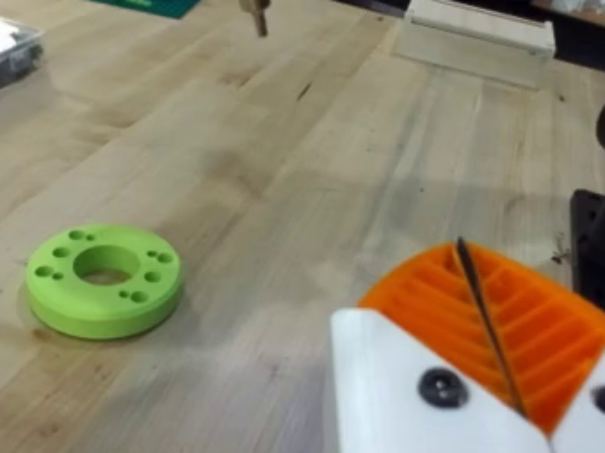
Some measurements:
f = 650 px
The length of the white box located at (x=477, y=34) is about 19.3 cm.
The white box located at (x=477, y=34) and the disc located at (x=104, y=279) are 61.2 cm apart.
